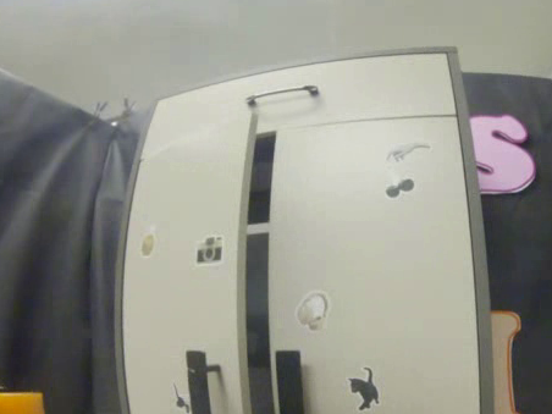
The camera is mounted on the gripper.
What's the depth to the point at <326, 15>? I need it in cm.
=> 185.1cm.
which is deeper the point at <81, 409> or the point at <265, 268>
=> The point at <81, 409>.
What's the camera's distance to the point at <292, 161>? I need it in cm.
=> 55.3cm.
